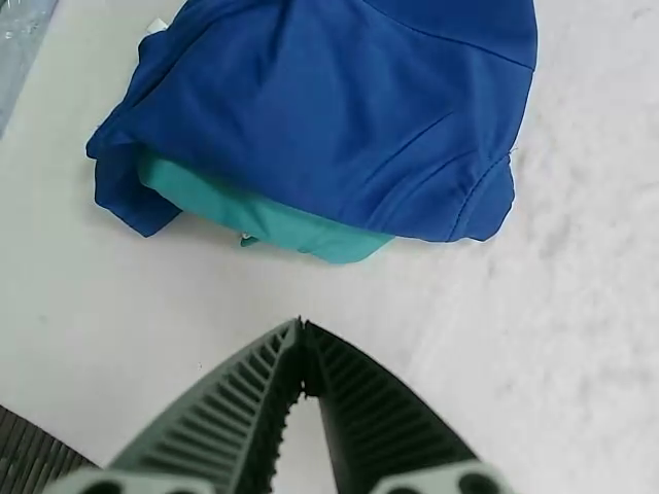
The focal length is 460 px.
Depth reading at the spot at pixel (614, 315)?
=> About 26.0 centimeters.
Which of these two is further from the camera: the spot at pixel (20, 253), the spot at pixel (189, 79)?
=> The spot at pixel (20, 253).
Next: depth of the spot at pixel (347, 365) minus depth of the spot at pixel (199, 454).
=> About 2.8 centimeters.
